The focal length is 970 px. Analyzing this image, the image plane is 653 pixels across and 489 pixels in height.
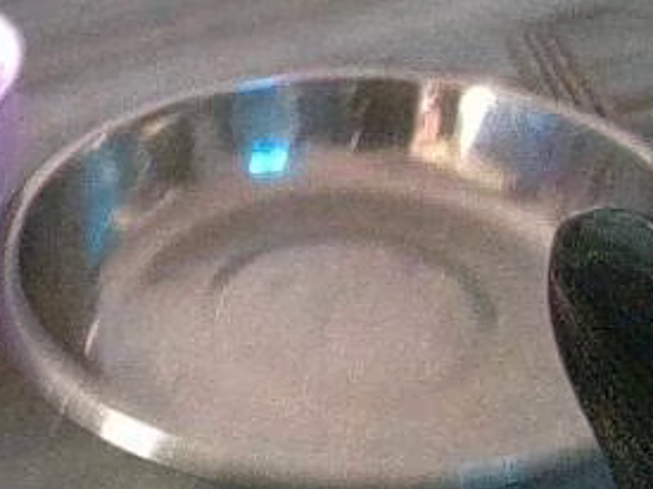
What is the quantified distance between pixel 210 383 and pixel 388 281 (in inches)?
2.19

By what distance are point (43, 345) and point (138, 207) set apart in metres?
0.068

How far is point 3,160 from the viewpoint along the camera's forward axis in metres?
0.207

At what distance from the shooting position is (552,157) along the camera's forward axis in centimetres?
25.6

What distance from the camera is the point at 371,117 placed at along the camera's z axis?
0.895 feet

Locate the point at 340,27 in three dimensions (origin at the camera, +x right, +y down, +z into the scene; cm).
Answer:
(0.5, -9.1, 40.1)

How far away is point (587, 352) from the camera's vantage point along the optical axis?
0.101 meters

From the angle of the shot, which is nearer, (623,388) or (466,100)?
(623,388)

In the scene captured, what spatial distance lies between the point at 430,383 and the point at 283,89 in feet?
0.334

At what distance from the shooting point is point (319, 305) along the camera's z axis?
23.5 centimetres

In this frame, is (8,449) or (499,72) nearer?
(8,449)

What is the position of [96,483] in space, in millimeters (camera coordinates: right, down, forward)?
(-46, 48, 192)

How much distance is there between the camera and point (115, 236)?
23.6 centimetres

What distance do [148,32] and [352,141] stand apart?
16.7 centimetres

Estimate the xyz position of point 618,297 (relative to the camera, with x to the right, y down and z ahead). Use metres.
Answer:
(0.027, 0.005, 0.095)

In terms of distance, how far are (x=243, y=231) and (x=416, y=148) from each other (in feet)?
0.178

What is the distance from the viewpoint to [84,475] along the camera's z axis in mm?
193

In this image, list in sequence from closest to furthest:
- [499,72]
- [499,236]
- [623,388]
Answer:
[623,388] → [499,236] → [499,72]

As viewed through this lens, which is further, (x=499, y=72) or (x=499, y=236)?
(x=499, y=72)

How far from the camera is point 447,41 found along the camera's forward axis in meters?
0.385

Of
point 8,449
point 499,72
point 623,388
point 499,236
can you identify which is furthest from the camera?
point 499,72

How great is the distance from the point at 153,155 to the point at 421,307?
3.19 inches

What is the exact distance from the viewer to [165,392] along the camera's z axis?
7.96 inches
